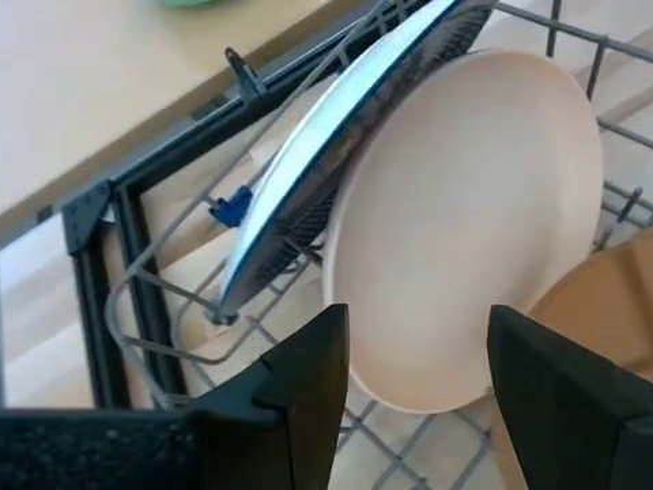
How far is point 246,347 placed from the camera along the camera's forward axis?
37.1 centimetres

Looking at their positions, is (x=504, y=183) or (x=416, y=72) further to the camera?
(x=504, y=183)

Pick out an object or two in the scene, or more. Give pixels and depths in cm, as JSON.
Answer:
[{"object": "peach-pink bowl", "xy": [470, 232], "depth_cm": 21.6}, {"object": "blue plate", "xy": [320, 151], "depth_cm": 15.3}]

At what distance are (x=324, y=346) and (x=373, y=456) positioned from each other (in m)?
0.259

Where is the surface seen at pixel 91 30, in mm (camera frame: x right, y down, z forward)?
(-324, -297, 638)

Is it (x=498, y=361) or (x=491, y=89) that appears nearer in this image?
(x=498, y=361)

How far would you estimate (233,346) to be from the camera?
1.223 feet

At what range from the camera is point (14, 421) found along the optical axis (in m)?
0.038

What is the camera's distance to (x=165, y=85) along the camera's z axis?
53.3 centimetres

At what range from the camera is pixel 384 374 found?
0.204 m

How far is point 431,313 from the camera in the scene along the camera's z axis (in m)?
0.219

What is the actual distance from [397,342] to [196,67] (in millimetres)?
440

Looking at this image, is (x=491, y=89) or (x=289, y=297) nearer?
(x=491, y=89)

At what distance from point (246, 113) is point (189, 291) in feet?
0.598

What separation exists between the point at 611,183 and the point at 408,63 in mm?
227

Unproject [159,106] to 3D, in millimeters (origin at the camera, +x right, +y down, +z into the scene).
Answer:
(-190, -159, 524)

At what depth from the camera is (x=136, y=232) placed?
1.488 feet

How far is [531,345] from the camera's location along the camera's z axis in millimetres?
76
